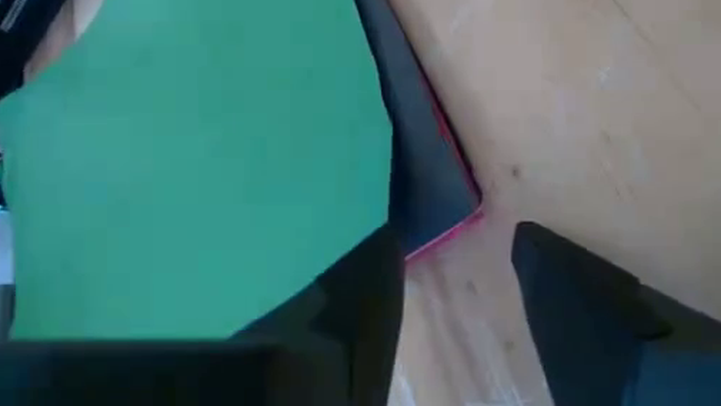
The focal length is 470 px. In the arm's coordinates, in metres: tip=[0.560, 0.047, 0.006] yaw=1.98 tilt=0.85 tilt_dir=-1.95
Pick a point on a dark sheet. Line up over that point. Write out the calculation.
Dark sheet: pixel (426, 179)
Spot straight below the gripper: (494, 246)
Gap right in the image ≈ -0.019 m
Gap up in the image ≈ 0.018 m
Image right, in the arm's axes = (cos(yaw), sin(yaw)) = (cos(1.98), sin(1.98)) = (-0.398, 0.917)
Image up, in the arm's axes = (-sin(yaw), cos(yaw)) = (-0.917, -0.398)
Move = gap right · image right + gap up · image up = -0.019 · (-0.398, 0.917) + 0.018 · (-0.917, -0.398) = (-0.009, -0.025) m
Goal = tip + move = (0.560, 0.047) + (-0.009, -0.025) = (0.551, 0.022) m
Distance to move = √((-0.009)² + (-0.025)²) = 0.027 m
Already lined up (within 0.02 m)? 0.027 ≥ 0.02, so no
